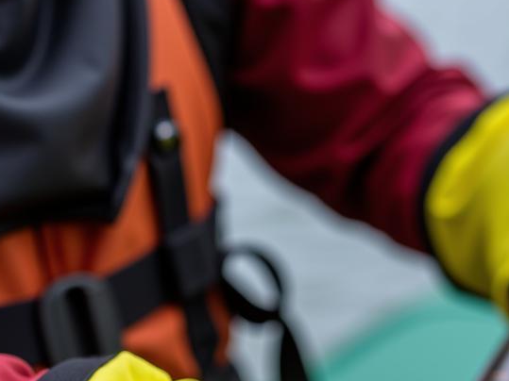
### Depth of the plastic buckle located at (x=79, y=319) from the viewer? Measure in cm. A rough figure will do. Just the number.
75

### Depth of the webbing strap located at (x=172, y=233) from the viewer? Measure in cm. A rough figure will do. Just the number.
81

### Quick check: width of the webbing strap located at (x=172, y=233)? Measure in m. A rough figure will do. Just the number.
0.02

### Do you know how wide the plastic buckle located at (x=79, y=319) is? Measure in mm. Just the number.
37

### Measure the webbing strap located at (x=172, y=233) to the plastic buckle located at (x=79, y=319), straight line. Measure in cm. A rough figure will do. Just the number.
8

